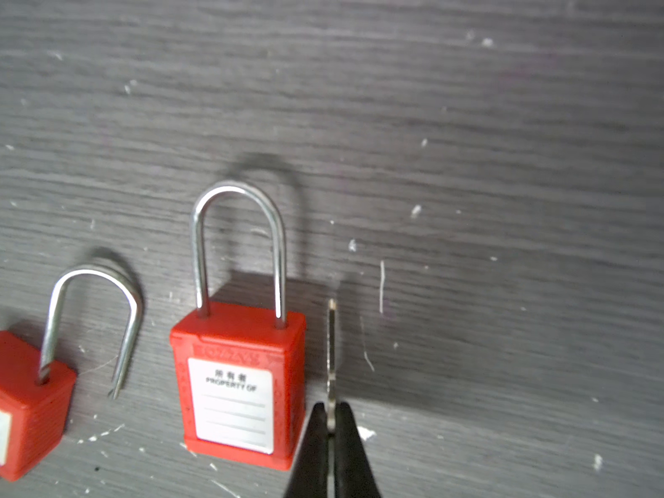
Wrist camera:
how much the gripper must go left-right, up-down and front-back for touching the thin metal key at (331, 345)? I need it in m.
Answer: 0.001 to the right, 0.019 up, 0.011 forward
